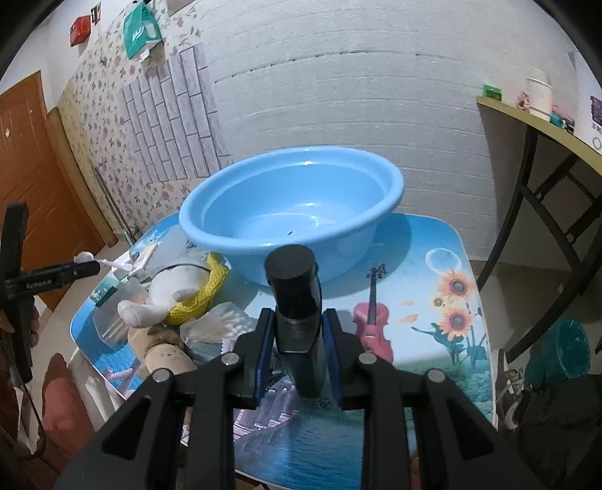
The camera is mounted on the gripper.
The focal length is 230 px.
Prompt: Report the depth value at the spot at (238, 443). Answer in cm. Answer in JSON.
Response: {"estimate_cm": 13.0}

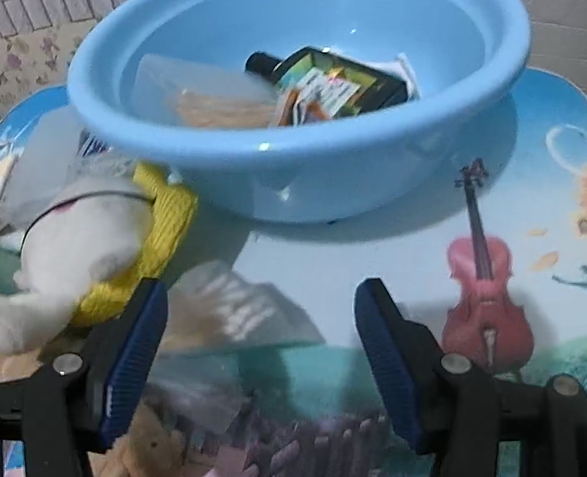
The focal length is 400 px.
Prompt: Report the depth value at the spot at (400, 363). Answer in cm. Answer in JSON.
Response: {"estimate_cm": 8.1}

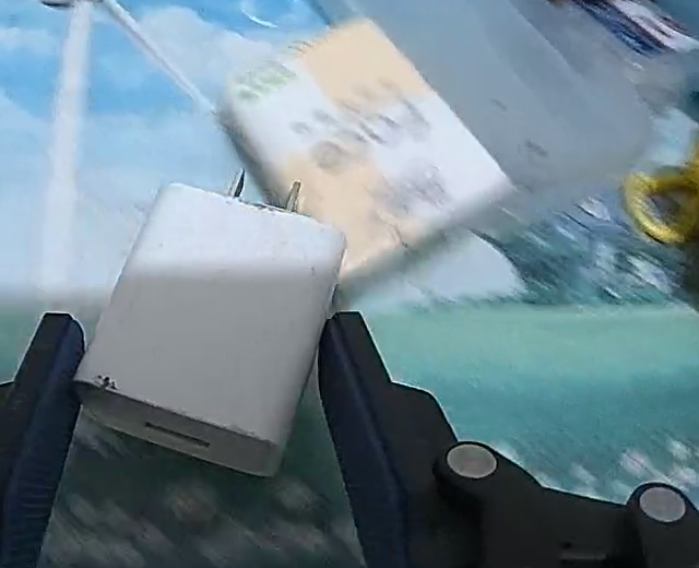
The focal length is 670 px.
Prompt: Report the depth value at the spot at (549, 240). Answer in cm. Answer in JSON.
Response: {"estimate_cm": 18.5}

